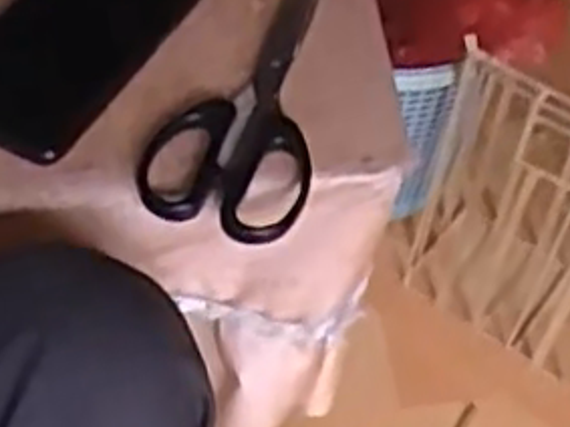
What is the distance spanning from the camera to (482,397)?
0.991 metres

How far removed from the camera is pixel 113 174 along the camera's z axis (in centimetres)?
54.9

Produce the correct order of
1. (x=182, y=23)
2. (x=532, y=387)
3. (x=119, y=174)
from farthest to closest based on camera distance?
(x=532, y=387)
(x=182, y=23)
(x=119, y=174)

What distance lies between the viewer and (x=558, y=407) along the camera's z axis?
3.238ft

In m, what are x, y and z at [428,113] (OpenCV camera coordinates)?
(0.111, -0.077, 0.963)

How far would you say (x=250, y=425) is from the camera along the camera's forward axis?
0.643 metres

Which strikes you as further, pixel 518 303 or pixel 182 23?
pixel 518 303

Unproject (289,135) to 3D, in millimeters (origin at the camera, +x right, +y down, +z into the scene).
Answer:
(2, -36, 566)

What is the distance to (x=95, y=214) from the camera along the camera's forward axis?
55.1 centimetres

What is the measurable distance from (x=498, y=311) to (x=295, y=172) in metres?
0.518

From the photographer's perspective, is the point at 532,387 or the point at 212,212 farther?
the point at 532,387

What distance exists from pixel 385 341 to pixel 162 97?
0.473 meters

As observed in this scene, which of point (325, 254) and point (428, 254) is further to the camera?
point (428, 254)

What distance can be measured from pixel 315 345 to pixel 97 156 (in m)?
0.159

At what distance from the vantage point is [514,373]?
3.290 ft

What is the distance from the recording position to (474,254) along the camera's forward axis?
105.7 cm

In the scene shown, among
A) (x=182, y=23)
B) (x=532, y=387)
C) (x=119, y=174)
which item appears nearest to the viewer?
(x=119, y=174)

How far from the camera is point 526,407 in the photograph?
986 mm

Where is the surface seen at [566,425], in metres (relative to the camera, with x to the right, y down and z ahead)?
(0.227, 0.171, 0.981)

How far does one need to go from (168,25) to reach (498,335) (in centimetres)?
51.8

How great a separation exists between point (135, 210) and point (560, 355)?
556 mm

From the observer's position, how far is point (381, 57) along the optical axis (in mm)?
615

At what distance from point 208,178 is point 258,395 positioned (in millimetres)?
143
